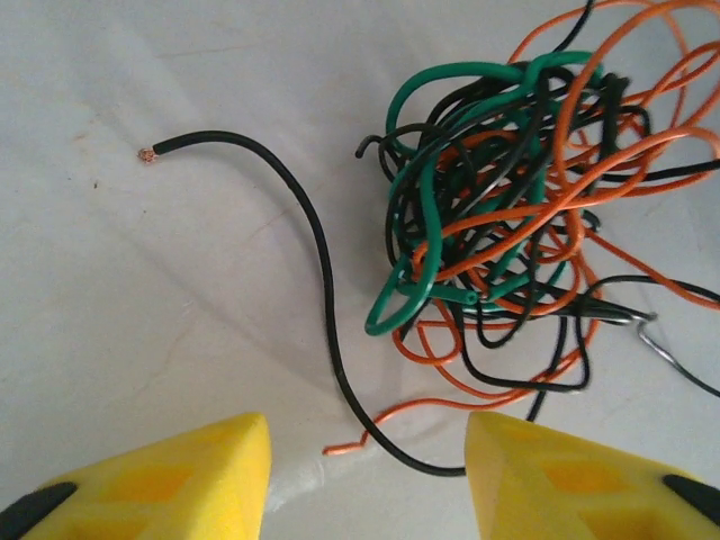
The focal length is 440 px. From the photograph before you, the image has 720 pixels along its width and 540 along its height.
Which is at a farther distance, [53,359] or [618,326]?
[618,326]

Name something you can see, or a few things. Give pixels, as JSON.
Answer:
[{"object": "loose black strand", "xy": [326, 260]}]

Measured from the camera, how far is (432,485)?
0.140m

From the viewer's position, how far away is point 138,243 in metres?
0.106

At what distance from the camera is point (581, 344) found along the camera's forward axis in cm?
16.2

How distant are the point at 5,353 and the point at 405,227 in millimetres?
95

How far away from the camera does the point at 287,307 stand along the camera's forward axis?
121 millimetres

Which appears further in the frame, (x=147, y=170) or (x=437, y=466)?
(x=437, y=466)

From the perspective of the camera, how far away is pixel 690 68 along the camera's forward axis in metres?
0.210

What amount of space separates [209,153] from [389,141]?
0.160 ft

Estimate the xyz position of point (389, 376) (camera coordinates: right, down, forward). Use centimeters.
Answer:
(0.9, 3.2, 13.4)

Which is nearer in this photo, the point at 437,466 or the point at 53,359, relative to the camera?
the point at 53,359

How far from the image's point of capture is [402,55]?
141 mm

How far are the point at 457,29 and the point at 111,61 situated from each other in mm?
109

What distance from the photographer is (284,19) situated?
12.4 cm

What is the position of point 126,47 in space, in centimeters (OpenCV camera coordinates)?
(-5.7, -5.4, 10.6)

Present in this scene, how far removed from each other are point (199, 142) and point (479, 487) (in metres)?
0.101

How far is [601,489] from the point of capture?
2.64 inches
